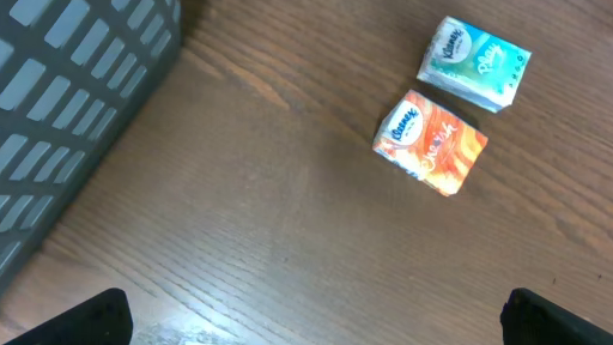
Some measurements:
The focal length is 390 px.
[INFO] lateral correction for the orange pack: right
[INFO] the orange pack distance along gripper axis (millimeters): 209
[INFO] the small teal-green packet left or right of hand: right
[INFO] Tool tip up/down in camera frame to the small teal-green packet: up
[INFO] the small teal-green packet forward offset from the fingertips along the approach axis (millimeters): 242
